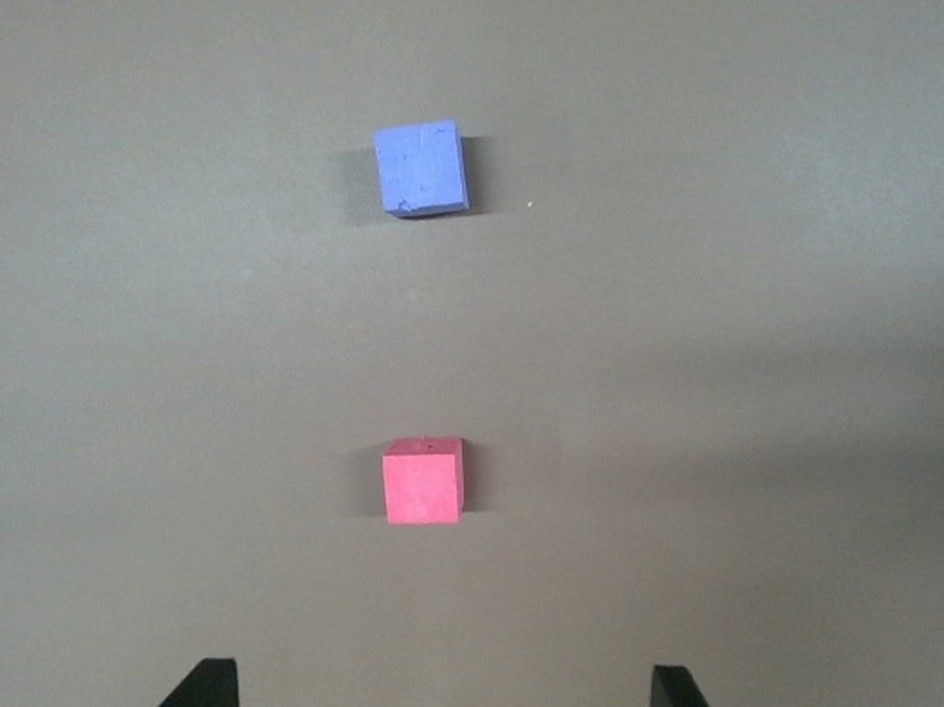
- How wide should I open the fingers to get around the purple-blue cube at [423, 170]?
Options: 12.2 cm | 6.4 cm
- 6.4 cm
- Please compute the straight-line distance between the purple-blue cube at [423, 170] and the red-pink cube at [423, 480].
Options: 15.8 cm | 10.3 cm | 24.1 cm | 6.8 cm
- 24.1 cm
